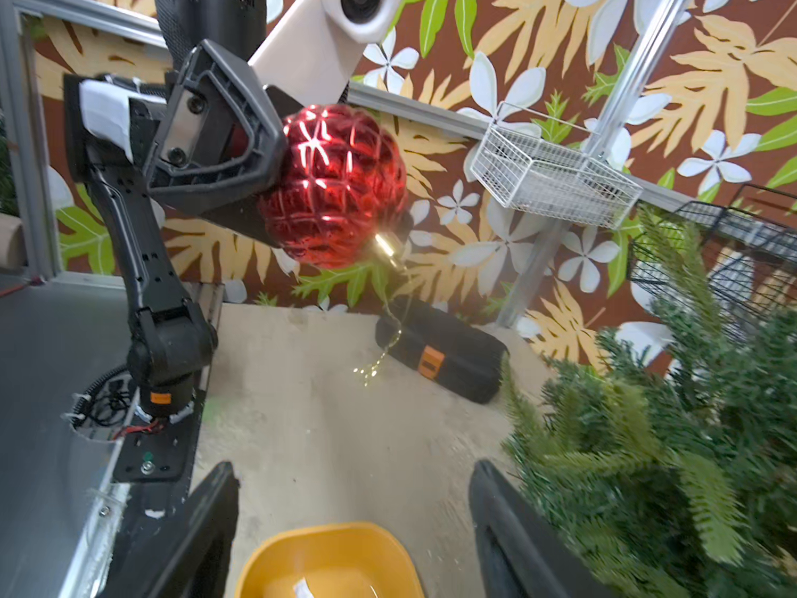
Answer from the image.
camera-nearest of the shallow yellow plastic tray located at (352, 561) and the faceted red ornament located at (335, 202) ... faceted red ornament
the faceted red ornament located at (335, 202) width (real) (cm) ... 4.4
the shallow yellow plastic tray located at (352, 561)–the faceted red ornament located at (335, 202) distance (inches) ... 15.8
